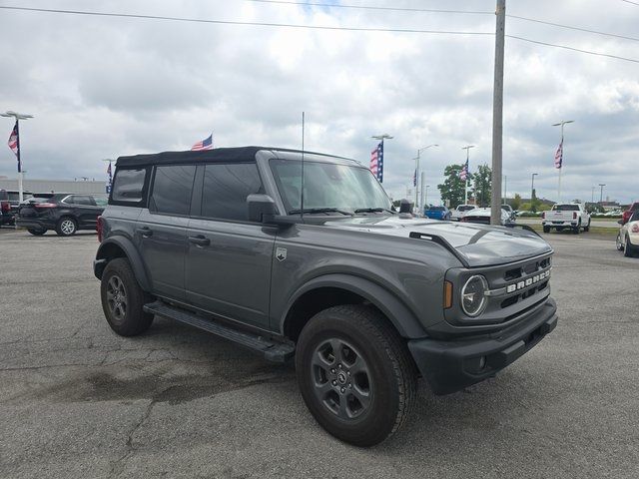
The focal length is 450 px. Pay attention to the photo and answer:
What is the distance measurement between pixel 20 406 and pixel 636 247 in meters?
15.3

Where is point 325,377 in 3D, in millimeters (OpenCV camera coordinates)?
(43, 921, 3029)

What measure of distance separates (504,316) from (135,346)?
3663 millimetres

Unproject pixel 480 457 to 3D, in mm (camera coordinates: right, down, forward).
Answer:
(980, 1325, 2764)

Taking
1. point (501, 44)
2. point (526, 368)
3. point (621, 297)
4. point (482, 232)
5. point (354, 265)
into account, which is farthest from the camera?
point (501, 44)

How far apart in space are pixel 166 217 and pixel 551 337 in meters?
4.39

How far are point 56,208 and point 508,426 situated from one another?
736 inches

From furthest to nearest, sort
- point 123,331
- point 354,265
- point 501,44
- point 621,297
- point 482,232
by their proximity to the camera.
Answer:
point 501,44
point 621,297
point 123,331
point 482,232
point 354,265

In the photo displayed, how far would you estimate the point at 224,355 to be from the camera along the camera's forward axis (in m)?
4.48

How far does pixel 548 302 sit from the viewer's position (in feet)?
12.0

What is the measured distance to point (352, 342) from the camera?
2801 millimetres

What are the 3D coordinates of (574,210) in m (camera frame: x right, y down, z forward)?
(15.05, -1.74, 26.84)

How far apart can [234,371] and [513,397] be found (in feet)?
7.70

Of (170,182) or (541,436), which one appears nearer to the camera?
(541,436)

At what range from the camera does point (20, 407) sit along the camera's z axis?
3.33 meters

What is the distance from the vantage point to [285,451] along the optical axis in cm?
279

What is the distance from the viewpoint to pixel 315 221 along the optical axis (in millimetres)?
3432

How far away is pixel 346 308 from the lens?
9.61ft

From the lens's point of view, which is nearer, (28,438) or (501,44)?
(28,438)

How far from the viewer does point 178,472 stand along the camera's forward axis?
258 centimetres

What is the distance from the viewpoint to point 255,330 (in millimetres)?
3623

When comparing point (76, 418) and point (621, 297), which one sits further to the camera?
point (621, 297)

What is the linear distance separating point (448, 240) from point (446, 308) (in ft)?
1.94
